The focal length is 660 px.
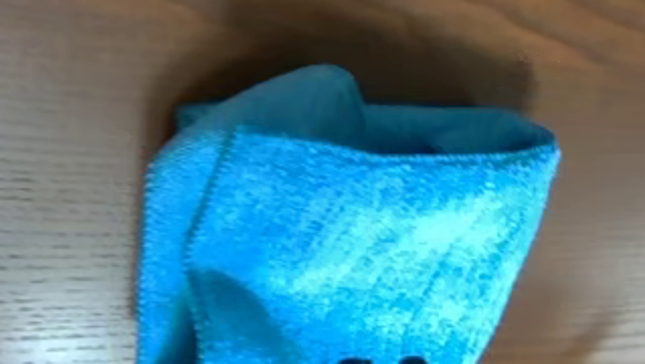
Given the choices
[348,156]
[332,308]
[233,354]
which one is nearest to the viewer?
[348,156]

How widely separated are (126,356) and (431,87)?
0.16 m

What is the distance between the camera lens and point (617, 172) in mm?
321

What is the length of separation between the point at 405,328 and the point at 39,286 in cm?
14.0

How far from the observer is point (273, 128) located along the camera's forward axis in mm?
204

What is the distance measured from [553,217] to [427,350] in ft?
0.31

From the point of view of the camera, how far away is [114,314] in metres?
0.26

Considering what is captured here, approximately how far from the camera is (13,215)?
0.760 feet

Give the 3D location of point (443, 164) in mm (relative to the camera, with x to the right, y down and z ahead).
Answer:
(41, -6, 218)

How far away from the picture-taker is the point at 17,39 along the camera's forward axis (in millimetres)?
212

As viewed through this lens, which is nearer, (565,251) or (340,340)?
(340,340)

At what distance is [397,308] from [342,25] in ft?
0.37

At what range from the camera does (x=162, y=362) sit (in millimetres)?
234

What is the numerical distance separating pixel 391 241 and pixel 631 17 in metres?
0.16

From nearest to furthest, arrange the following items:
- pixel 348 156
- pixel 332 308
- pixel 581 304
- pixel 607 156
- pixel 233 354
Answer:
1. pixel 348 156
2. pixel 233 354
3. pixel 332 308
4. pixel 607 156
5. pixel 581 304

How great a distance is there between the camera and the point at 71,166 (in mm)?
232

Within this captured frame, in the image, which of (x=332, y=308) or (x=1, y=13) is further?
(x=332, y=308)

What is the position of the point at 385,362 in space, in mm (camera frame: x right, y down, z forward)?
(26, 74, 273)

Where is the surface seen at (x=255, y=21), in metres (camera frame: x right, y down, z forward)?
(-0.023, -0.057, 0.234)

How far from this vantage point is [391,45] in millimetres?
255

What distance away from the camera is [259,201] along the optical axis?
215mm

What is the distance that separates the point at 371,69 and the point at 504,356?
17.5 centimetres

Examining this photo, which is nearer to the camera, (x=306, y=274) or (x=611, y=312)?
(x=306, y=274)
